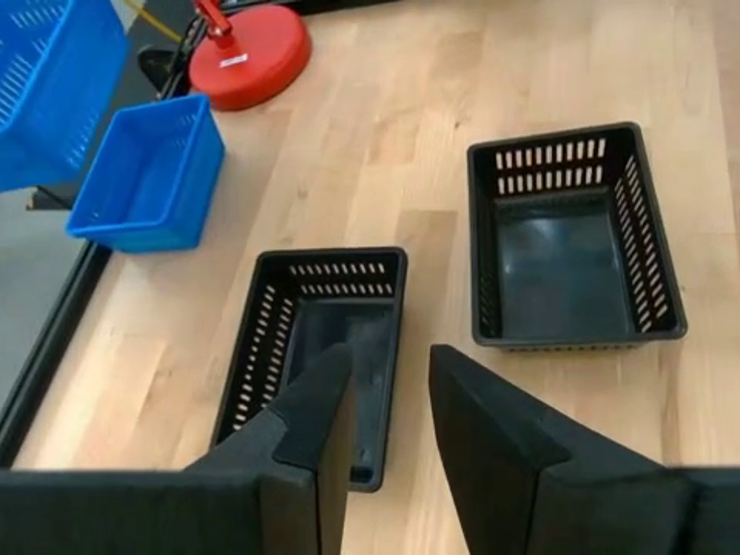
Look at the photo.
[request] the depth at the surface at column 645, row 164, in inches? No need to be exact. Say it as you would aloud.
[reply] thirteen inches
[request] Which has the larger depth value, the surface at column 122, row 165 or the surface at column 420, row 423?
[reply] the surface at column 122, row 165
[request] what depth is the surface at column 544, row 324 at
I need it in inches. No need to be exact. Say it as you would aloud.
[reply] thirteen inches
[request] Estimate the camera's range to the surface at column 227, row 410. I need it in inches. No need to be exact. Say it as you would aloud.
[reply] twelve inches
